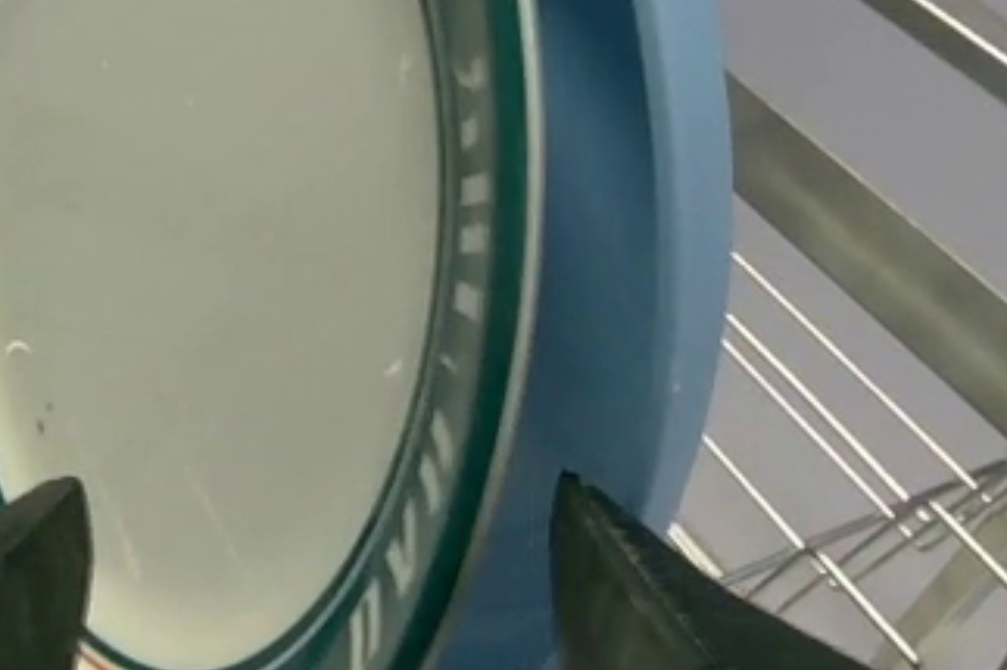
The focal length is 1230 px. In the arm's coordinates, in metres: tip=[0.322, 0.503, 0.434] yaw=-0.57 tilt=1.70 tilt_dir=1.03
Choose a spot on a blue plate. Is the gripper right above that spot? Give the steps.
Blue plate: at (631, 148)
Going straight down, the gripper lands at: (281, 643)
Error right in the image ≈ 0.025 m
Error up in the image ≈ 0.014 m
Image right, in the arm's axes = (cos(yaw), sin(yaw)) = (cos(-0.57), sin(-0.57)) = (0.842, -0.540)
Image up, in the arm's axes = (-sin(yaw), cos(yaw)) = (0.540, 0.842)
Move = error right × image right + error up × image up = 0.025 × (0.842, -0.540) + 0.014 × (0.540, 0.842) = (0.029, -0.002) m
Target = tip + move = (0.322, 0.503) + (0.029, -0.002) = (0.351, 0.501) m
Length of the move = √(0.029² + (-0.002)²) = 0.029 m
Lined up (within 0.02 m)? 0.029 ≥ 0.02, so no
